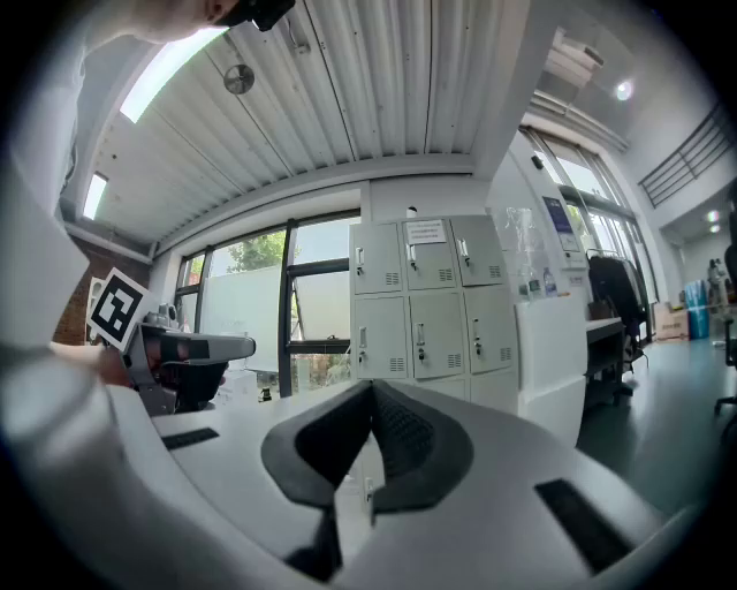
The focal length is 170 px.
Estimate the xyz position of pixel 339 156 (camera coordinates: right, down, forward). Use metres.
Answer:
(-0.340, -1.445, 1.519)

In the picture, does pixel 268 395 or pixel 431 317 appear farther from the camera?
pixel 268 395

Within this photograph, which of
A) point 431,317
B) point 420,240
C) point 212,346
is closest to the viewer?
point 212,346

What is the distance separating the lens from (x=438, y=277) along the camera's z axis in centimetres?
90.1

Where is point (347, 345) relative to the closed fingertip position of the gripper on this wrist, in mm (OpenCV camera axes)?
(-226, 424, 1501)

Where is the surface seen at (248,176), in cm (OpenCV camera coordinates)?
(-143.7, -137.3, 154.5)

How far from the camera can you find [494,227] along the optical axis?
905 mm

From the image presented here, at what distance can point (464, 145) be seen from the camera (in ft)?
4.41

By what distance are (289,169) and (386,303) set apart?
185.6cm

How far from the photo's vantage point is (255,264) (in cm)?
207.2

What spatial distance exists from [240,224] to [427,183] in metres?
2.38

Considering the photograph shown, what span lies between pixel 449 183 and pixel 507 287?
130.4 cm

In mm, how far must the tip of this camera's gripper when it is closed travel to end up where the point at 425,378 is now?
837

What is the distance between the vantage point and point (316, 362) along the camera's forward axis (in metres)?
1.76

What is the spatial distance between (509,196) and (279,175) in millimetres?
2546

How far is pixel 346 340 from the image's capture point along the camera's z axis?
1.65 meters

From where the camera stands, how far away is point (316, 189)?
1716 millimetres

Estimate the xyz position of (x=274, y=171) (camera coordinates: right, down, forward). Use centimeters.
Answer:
(-108.9, -138.9, 156.4)

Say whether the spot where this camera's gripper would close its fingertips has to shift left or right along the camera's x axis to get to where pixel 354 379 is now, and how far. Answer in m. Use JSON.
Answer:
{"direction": "left", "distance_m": 0.086}

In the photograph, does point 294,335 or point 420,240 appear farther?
point 294,335

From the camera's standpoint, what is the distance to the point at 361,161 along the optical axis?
1.58m

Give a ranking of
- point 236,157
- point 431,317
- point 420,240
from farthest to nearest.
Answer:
1. point 236,157
2. point 420,240
3. point 431,317

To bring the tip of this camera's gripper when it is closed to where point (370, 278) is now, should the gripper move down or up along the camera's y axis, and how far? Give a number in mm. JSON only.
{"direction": "up", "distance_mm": 145}

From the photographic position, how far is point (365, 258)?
38.82 inches

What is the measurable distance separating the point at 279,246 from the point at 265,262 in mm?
279

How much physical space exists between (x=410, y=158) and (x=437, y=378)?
6.454 feet

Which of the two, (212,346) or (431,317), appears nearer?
(212,346)
